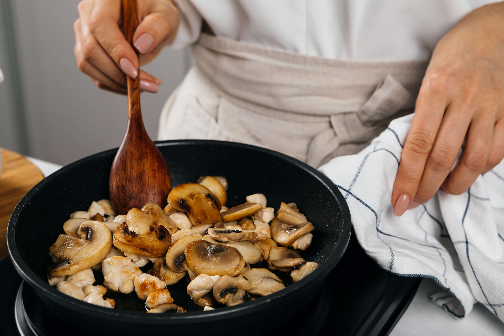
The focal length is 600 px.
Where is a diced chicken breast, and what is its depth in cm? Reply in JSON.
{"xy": [119, 274], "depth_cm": 46.8}
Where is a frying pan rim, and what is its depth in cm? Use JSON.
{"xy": [186, 316], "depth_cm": 37.8}
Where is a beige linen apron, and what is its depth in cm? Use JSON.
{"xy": [287, 100], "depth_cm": 70.7}
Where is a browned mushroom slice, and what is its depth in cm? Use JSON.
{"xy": [80, 249], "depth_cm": 48.0}
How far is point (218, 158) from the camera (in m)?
0.620
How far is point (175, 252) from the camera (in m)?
0.488
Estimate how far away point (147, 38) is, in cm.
62.7
